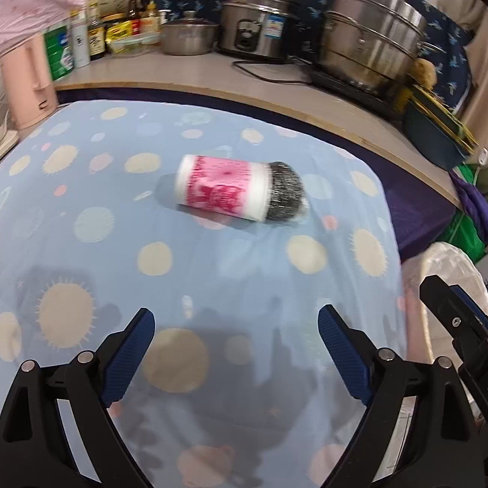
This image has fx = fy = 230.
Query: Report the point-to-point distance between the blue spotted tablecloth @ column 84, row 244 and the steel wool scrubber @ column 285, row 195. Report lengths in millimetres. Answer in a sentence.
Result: The 3D distance between the blue spotted tablecloth and the steel wool scrubber comes to 204 mm.
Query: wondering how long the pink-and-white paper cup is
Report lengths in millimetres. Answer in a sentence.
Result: The estimated length of the pink-and-white paper cup is 86 mm.
